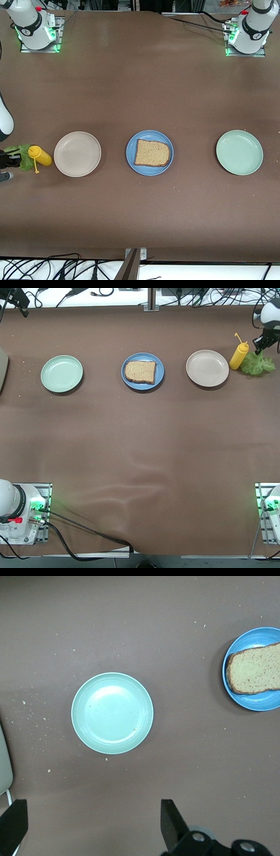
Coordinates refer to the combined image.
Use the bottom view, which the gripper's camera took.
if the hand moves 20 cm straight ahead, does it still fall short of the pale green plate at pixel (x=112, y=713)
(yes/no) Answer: yes
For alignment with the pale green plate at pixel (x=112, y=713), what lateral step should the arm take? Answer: 1.9 cm right, more or less.
